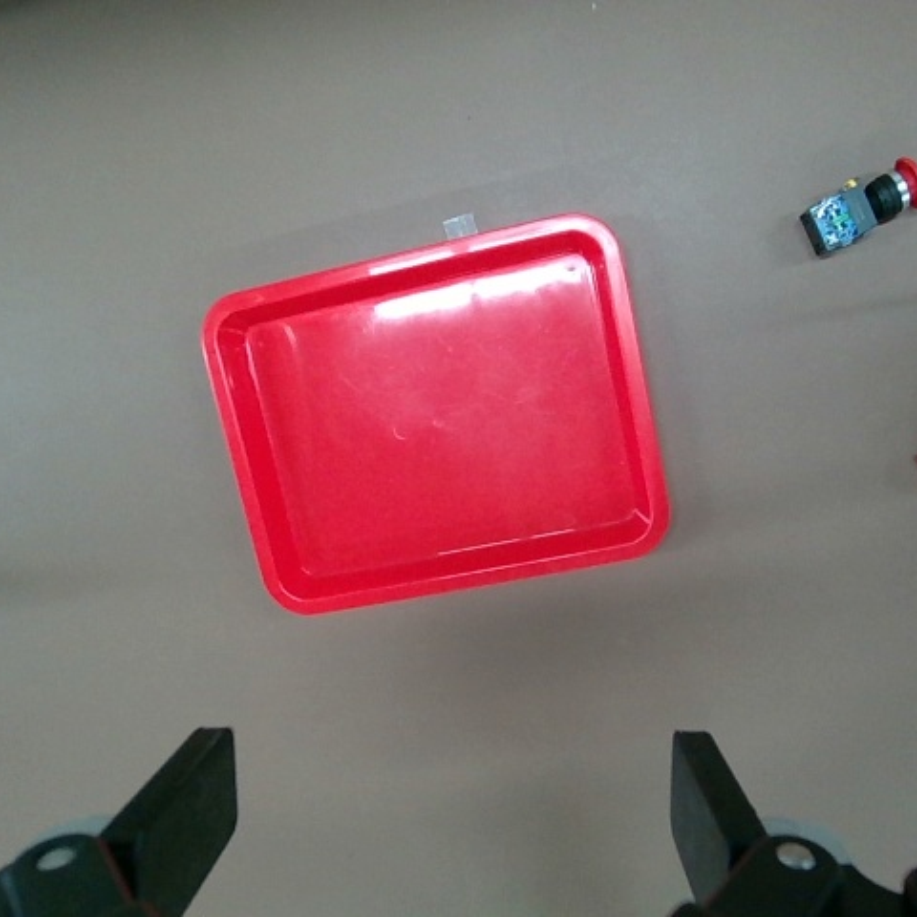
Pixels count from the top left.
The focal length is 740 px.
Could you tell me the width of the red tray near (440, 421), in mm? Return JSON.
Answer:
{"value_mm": 328}
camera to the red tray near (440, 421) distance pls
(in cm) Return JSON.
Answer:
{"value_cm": 59.6}
